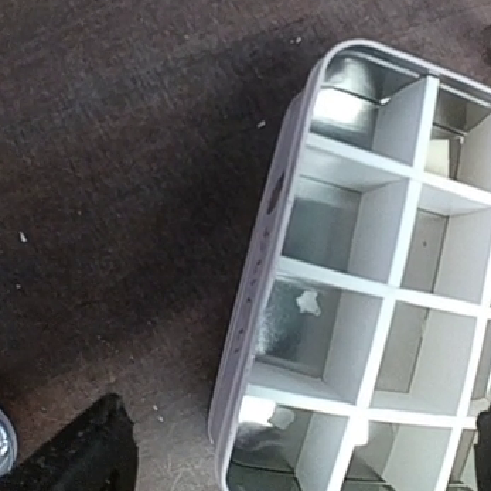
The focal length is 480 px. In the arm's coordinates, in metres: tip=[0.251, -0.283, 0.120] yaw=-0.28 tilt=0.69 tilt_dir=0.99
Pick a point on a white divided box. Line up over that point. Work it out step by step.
White divided box: at (445, 253)
Going straight down, the gripper lands at: (260, 375)
Error right in the image ≈ 0.096 m
Error up in the image ≈ 0.046 m
Image right, in the arm's axes = (cos(yaw), sin(yaw)) = (cos(-0.28), sin(-0.28)) = (0.961, -0.276)
Image up, in the arm's axes = (-sin(yaw), cos(yaw)) = (0.276, 0.961)
Move = error right × image right + error up × image up = 0.096 × (0.961, -0.276) + 0.046 × (0.276, 0.961) = (0.105, 0.018) m
Target = tip + move = (0.251, -0.283) + (0.105, 0.018) = (0.356, -0.265) m
Length of the move = √(0.105² + 0.018²) = 0.107 m
Lined up before the move (within 0.02 m)? 0.107 ≥ 0.02, so no
